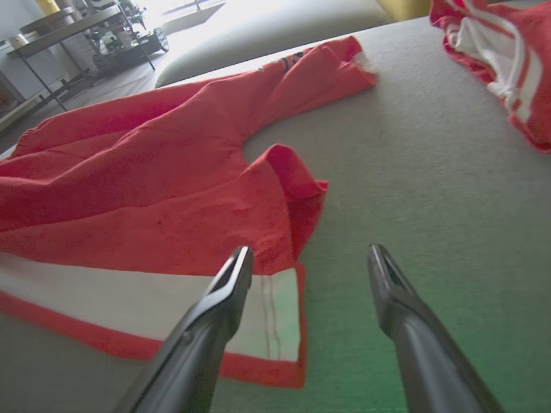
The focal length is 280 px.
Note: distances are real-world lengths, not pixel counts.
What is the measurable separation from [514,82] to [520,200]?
7.8 cm

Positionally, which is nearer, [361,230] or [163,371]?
[163,371]

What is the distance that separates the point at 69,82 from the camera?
2.253m

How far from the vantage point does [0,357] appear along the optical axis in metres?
0.181

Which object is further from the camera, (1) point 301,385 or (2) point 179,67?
(2) point 179,67

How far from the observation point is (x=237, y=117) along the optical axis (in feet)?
0.694

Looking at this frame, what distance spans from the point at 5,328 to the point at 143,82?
2.041 meters

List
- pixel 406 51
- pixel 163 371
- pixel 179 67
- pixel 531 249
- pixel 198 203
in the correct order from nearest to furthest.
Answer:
pixel 163 371, pixel 531 249, pixel 198 203, pixel 406 51, pixel 179 67

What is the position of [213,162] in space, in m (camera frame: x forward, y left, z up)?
(0.197, 0.042, 0.030)

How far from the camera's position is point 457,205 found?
0.423 ft

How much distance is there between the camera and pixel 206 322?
0.078 m

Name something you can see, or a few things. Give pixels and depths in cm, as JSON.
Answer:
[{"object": "grey cushion", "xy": [453, 201], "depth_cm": 13.0}, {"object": "green glow", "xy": [350, 356], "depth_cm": 11.5}, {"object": "red shorts", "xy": [138, 172], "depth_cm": 19.4}]

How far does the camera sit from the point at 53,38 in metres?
1.733

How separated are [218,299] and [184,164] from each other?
5.20 inches

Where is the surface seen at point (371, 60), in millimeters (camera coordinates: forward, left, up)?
(243, -86, 131)

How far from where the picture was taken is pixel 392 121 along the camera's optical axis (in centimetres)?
17.7

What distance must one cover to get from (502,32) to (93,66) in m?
2.902

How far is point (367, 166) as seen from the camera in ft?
0.527
